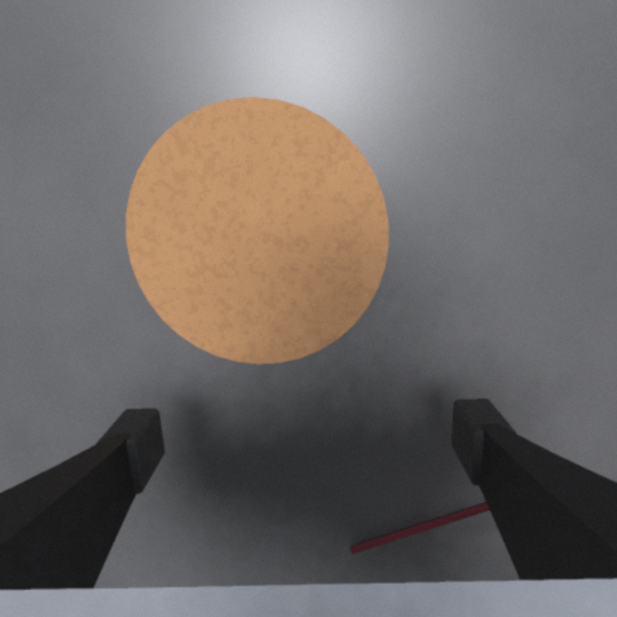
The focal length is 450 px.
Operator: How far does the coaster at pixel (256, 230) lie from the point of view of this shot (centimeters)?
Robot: 15.5 centimeters
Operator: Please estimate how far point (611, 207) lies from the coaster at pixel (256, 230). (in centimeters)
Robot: 12.2 centimeters
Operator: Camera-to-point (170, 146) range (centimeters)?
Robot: 14.9 centimeters
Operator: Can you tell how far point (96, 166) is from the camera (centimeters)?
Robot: 15.6 centimeters
